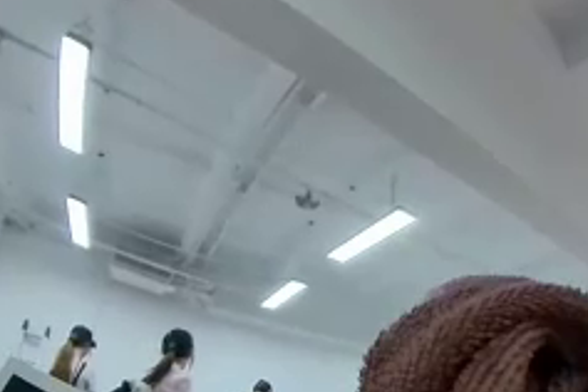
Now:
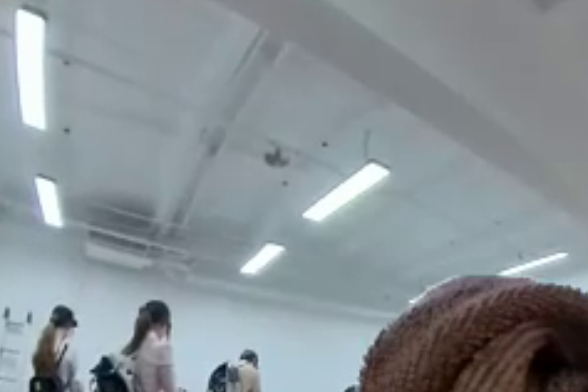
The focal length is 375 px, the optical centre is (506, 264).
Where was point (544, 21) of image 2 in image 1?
[569, 77]
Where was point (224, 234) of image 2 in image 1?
[248, 268]
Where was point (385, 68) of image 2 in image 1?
[422, 126]
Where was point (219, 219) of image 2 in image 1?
[245, 253]
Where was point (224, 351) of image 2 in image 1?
[240, 383]
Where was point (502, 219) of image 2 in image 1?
[522, 266]
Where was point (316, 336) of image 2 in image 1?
[331, 374]
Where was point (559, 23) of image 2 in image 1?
[583, 79]
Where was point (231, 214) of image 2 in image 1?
[258, 249]
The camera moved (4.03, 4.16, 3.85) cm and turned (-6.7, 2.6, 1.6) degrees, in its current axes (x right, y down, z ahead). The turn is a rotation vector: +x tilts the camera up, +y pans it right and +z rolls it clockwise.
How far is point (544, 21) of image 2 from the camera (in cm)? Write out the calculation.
Match in image 1: (569, 77)
Lens distortion: too large to triangulate
Depth by eye ~ 247.5 cm
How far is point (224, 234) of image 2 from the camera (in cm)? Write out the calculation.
Match in image 1: (248, 268)
Lens distortion: too large to triangulate
Depth by eye ~ 487.5 cm
